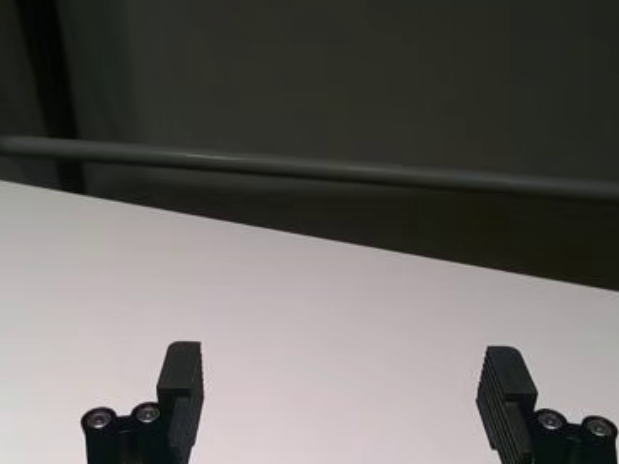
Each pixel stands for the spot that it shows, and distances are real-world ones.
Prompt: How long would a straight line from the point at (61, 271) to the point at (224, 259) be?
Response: My estimate is 3.9 inches.

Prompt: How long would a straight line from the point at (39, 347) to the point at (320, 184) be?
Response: My estimate is 24.2 inches.

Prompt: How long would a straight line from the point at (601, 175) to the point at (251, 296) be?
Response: My estimate is 27.4 inches.

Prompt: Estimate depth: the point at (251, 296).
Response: Roughly 15.1 inches from the viewpoint.

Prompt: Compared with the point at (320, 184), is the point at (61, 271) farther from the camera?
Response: nope

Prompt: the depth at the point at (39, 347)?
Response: Looks like 13.6 inches.

